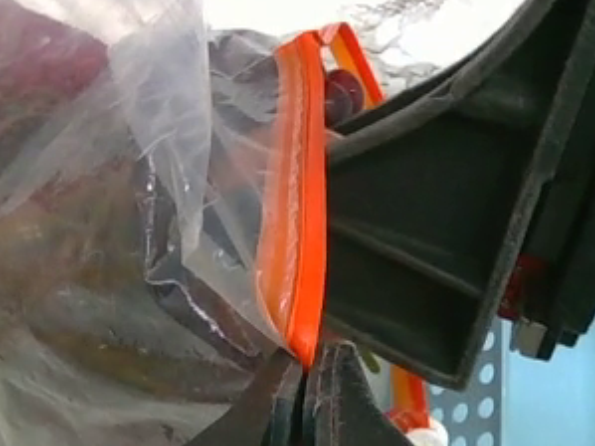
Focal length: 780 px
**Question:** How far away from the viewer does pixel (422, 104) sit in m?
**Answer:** Close to 0.163 m.

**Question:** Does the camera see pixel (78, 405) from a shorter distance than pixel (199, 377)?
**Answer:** Nope.

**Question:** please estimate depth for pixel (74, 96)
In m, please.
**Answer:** Its depth is about 0.203 m.

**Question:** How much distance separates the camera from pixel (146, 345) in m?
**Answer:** About 0.171 m from the camera.

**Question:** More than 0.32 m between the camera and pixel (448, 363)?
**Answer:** Nope.

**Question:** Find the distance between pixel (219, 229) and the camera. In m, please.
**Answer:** It's about 0.165 m away.

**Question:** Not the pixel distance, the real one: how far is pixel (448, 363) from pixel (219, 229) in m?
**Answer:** Looks like 0.059 m.

